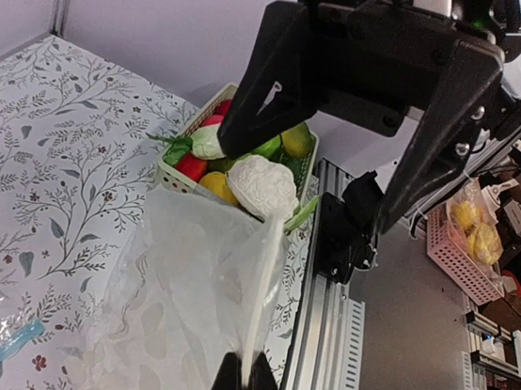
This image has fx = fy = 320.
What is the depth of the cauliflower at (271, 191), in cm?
41.6
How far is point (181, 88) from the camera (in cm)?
67.9
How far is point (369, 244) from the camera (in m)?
0.612
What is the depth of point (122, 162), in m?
0.475
